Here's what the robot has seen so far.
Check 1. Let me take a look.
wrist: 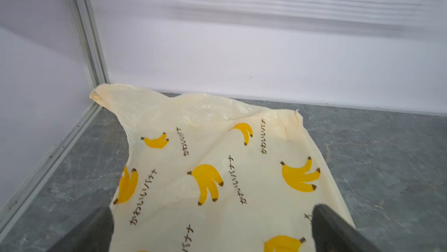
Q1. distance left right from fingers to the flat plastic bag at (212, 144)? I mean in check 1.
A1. 1.5 cm to the right

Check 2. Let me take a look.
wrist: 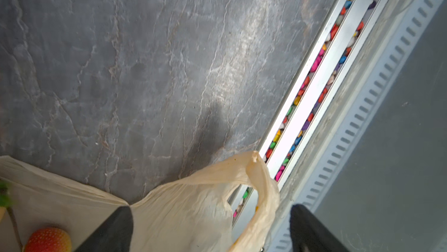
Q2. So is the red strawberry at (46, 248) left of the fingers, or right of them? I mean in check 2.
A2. Left

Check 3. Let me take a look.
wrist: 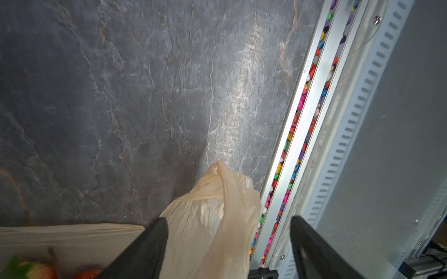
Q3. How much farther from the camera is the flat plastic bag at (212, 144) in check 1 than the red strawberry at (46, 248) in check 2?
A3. 19.6 cm

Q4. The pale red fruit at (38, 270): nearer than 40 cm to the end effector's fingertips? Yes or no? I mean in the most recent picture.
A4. Yes

